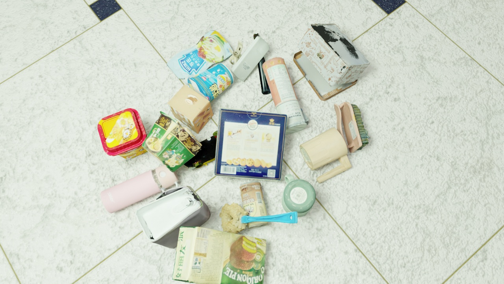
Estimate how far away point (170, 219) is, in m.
0.834
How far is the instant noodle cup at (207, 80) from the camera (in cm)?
106.3
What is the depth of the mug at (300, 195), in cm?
93.7
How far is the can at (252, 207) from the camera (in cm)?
95.4
